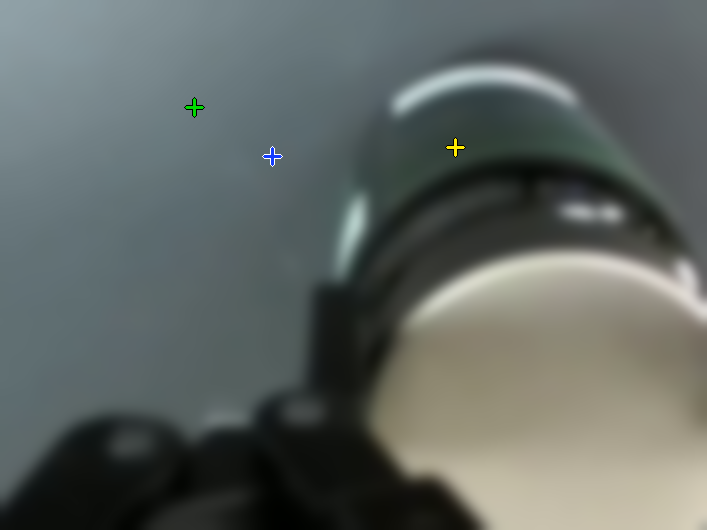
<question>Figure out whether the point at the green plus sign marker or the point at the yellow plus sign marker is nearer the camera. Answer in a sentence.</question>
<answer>The point at the yellow plus sign marker is in front.</answer>
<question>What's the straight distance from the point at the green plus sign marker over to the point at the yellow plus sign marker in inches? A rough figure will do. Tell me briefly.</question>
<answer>Roughly 4 inches in a straight line.</answer>
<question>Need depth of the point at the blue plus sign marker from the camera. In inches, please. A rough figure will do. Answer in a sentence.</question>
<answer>I'd estimate 11 inches.</answer>
